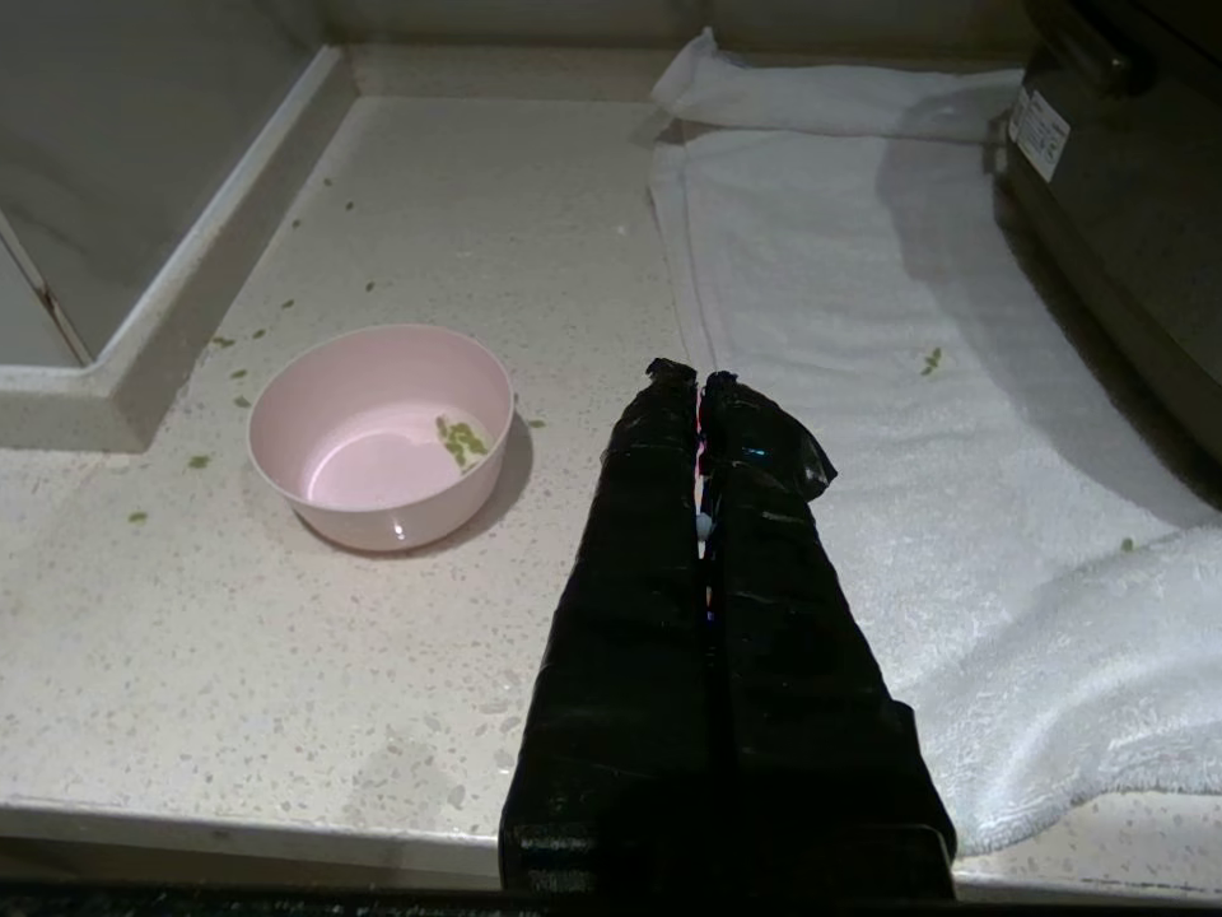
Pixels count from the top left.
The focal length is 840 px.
- the pink bowl real width: 4.6 inches
- sensor-to-pink bowl distance: 16.3 inches
